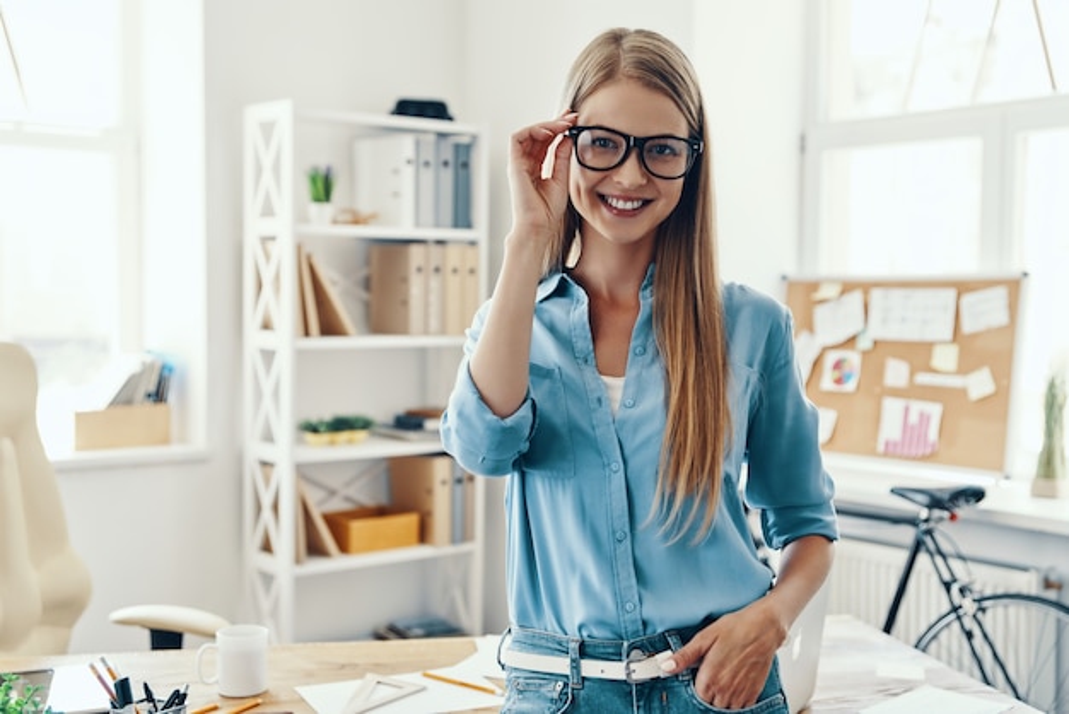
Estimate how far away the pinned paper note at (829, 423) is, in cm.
363.7
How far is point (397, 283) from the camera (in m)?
3.889
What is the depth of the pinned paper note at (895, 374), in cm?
351.6
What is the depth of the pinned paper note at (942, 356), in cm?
341.4
